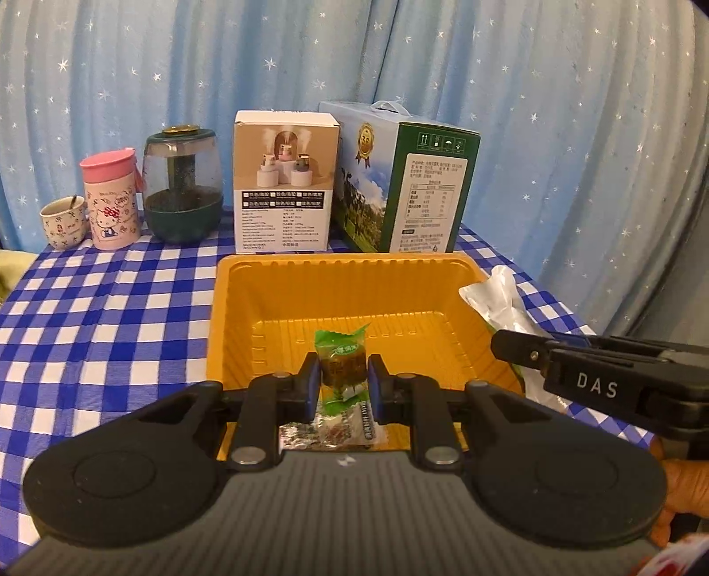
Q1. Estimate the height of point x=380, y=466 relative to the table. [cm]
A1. Around 17.6 cm.

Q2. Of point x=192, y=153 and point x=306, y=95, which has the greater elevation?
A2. Point x=306, y=95.

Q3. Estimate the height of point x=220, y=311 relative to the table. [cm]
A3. Around 6.5 cm.

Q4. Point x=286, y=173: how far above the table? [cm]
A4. Around 11.2 cm.

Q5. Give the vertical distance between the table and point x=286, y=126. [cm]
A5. Around 17.4 cm.

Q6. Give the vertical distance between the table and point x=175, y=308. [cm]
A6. Around 0.0 cm.

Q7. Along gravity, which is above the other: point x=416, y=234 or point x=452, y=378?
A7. Point x=416, y=234.

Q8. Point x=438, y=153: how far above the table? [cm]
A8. Around 16.9 cm.

